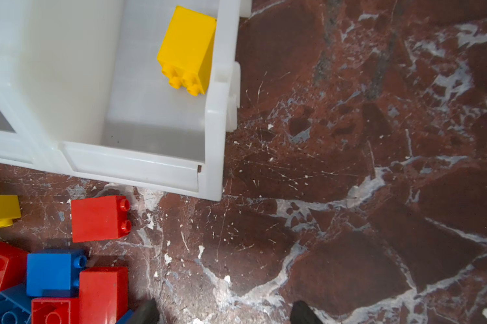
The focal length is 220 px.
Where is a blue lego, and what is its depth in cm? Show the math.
Pixel: (56, 266)
Endpoints: (27, 272), (79, 273)
Size in the image = √((79 − 27)² + (273 − 272)²) = 52 px
Physical size ≈ 4.2 cm
Distance = focal length × physical size / size in the image = 220 × 4.2 / 52 = 17.8 cm
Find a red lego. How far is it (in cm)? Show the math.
Pixel: (99, 215)
Endpoints: (72, 221), (127, 216)
Size in the image = √((127 − 72)² + (221 − 216)²) = 55 px
Physical size ≈ 4.2 cm
Distance = focal length × physical size / size in the image = 220 × 4.2 / 55 = 16.8 cm
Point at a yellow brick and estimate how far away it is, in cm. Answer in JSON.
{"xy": [184, 56], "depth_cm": 15.2}
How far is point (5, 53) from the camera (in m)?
0.11
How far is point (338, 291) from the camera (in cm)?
16.7
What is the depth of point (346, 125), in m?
0.17
